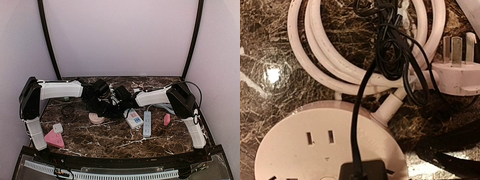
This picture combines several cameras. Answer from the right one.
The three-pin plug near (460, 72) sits 10.3 centimetres from the camera.
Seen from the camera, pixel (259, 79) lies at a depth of 13.5 centimetres.
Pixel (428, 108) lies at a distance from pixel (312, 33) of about 9.6 centimetres.
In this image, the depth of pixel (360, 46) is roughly 13.5 centimetres.
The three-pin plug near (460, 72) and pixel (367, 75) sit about 5.3 centimetres from each other.
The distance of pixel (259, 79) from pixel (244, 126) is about 4.0 centimetres.
